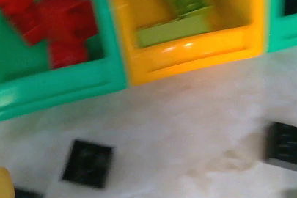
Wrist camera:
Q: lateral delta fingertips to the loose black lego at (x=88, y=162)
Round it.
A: 2 in left
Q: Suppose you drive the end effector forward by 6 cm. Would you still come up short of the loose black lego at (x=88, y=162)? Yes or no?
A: yes
